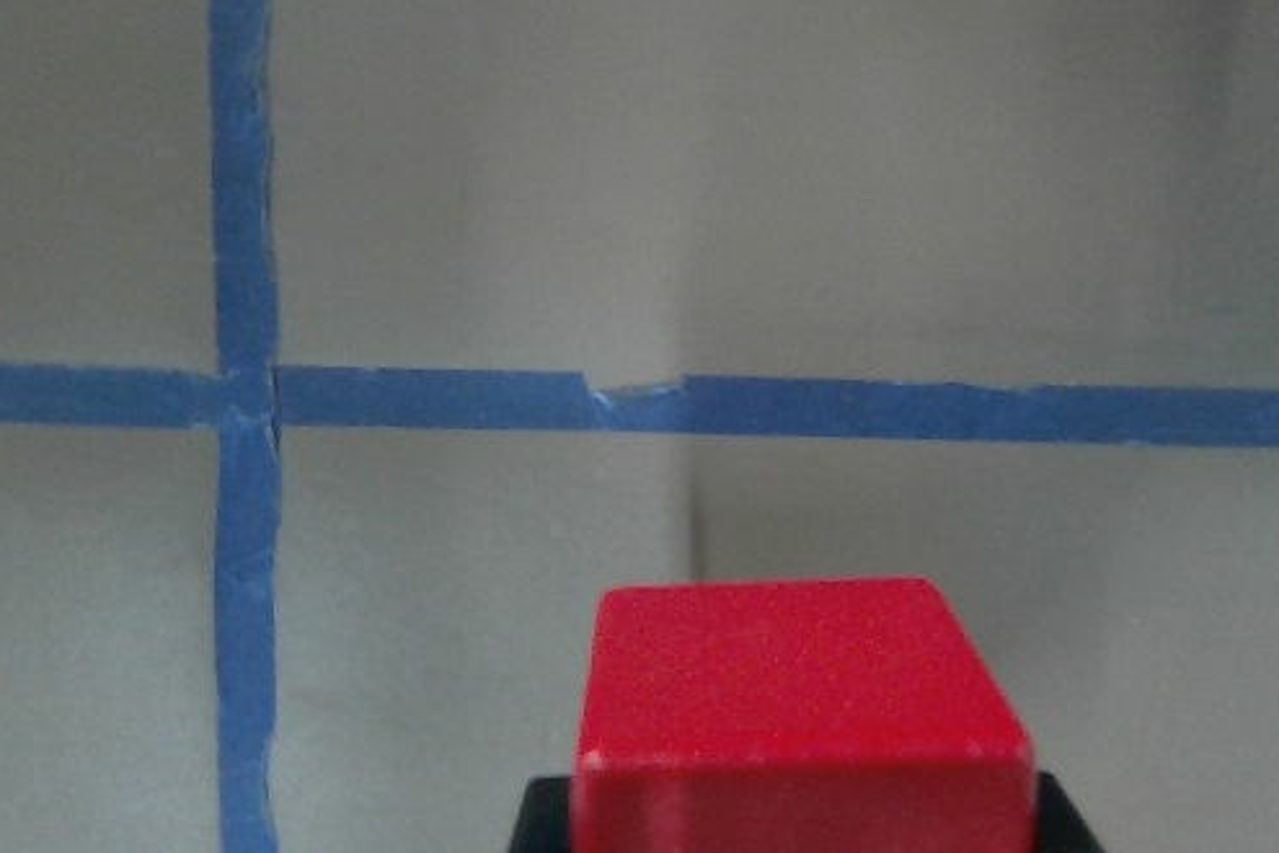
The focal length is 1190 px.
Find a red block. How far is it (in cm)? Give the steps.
Pixel: (802, 805)
Endpoints: (572, 802), (1032, 802)
Size in pixels = 1032 - 572 = 460 px
True size ≈ 4.9 cm
Depth = focal length * true size / size in pixels = 1190 * 4.9 / 460 = 12.7 cm
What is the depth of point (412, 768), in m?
0.206
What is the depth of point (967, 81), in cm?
19.1
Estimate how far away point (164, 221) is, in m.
0.188
